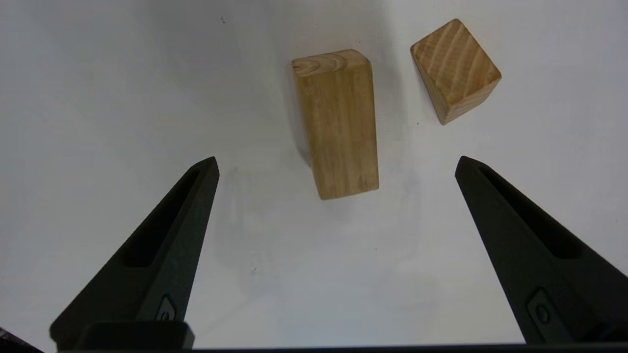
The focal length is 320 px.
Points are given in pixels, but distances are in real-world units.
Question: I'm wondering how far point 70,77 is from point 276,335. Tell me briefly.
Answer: 8.9 in

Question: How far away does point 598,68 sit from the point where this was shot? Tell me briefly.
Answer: 6.6 in.

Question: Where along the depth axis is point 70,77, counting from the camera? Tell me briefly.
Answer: Roughly 5.3 in.

